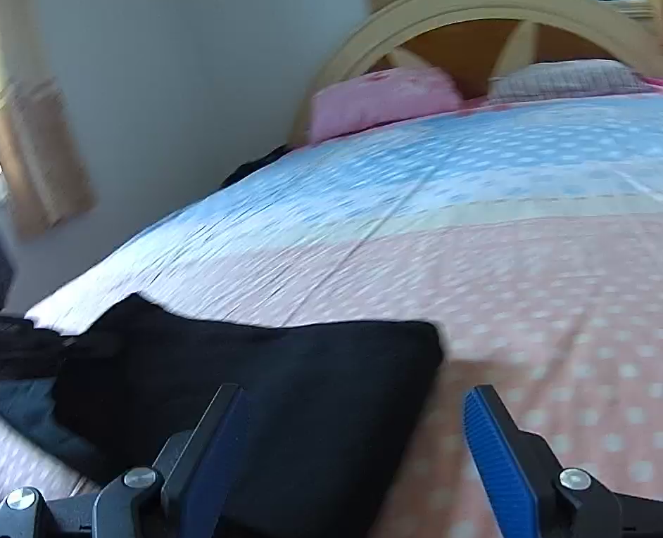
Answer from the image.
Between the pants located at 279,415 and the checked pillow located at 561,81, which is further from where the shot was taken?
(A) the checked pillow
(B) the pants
(A) the checked pillow
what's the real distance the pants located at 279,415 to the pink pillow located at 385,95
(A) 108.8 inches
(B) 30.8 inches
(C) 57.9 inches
(C) 57.9 inches
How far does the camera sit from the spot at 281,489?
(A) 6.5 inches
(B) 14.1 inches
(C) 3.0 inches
(A) 6.5 inches
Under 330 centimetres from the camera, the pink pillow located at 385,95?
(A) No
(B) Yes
(B) Yes
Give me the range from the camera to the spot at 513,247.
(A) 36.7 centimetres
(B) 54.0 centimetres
(A) 36.7 centimetres
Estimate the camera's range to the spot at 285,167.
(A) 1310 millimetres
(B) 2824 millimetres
(A) 1310 millimetres
